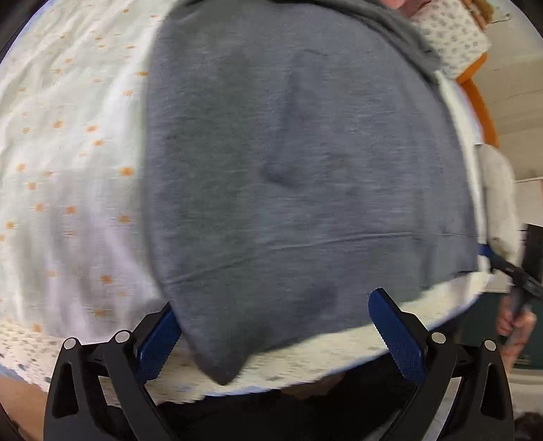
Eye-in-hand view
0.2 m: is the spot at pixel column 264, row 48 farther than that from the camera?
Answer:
No
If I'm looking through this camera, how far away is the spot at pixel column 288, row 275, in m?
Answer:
0.119 m
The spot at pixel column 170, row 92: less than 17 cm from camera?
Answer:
Yes
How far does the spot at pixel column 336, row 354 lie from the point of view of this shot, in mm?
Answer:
140 mm
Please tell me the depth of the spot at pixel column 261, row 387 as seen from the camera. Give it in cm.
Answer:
11.9 cm
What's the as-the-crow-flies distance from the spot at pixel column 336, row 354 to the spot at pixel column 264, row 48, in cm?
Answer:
23.6 cm
